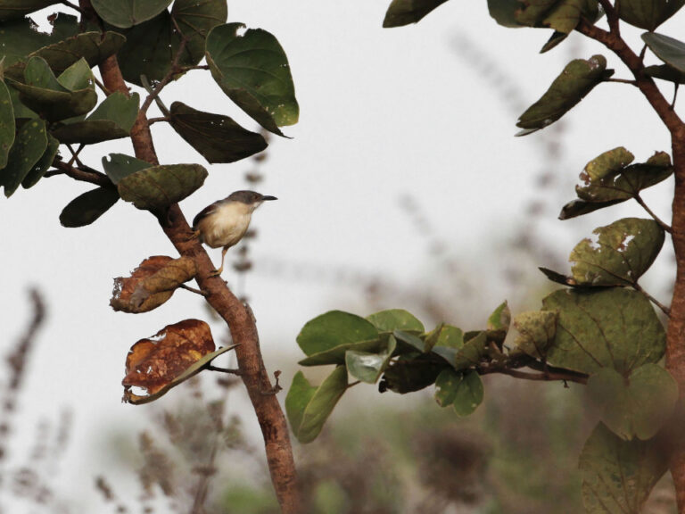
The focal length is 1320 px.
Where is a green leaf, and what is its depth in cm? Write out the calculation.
Position in the image: (604, 330)
Edges: (543, 309), (664, 336)
Apparent size = √((664 − 543)² + (336 − 309)²) = 124 px
True size ≈ 9.7 cm
Depth = focal length × true size ÷ apparent size = 1320 × 9.7 ÷ 124 = 103.3 cm
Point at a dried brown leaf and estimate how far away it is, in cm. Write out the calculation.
Position in the image: (151, 284)
Edges: (111, 304), (193, 261)
Apparent size = √((193 − 111)² + (304 − 261)²) = 93 px
True size ≈ 7.4 cm
Depth = focal length × true size ÷ apparent size = 1320 × 7.4 ÷ 93 = 105.0 cm
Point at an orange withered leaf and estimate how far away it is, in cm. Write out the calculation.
Position in the image: (167, 357)
Edges: (123, 386), (208, 328)
Apparent size = √((208 − 123)² + (386 − 328)²) = 103 px
True size ≈ 8.3 cm
Depth = focal length × true size ÷ apparent size = 1320 × 8.3 ÷ 103 = 106.4 cm
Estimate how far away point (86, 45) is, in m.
1.082
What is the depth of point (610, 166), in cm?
102.8
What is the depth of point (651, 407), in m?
0.974
